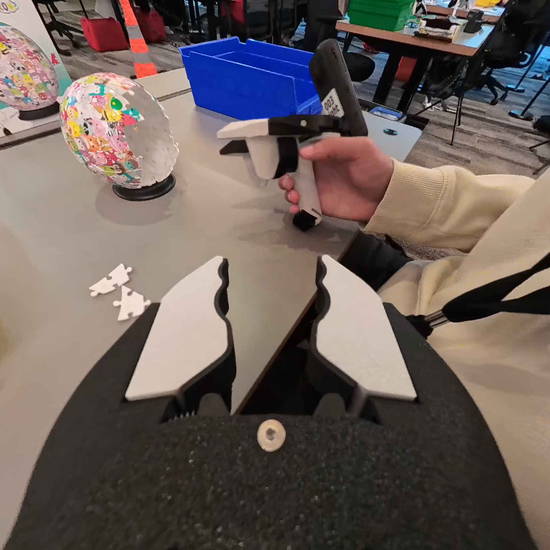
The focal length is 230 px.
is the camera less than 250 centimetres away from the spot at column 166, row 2 Nope
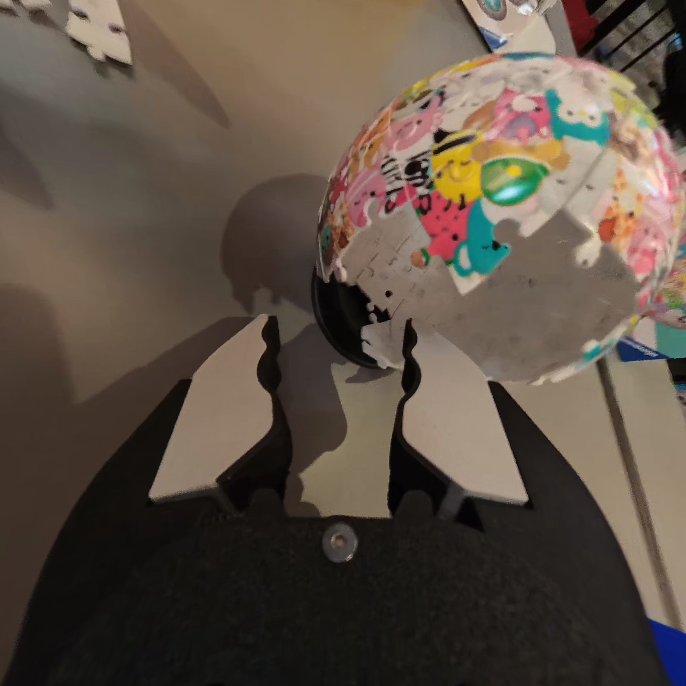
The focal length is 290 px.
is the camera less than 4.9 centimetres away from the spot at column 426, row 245 Nope
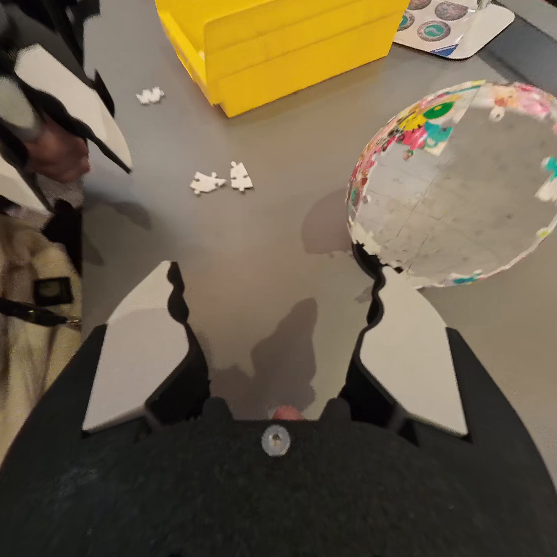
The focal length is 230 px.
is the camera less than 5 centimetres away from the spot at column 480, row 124 Nope
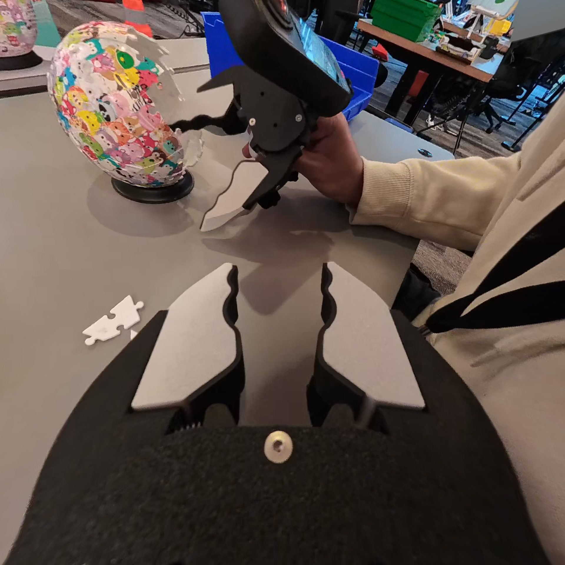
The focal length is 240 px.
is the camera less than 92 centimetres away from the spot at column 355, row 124 Yep
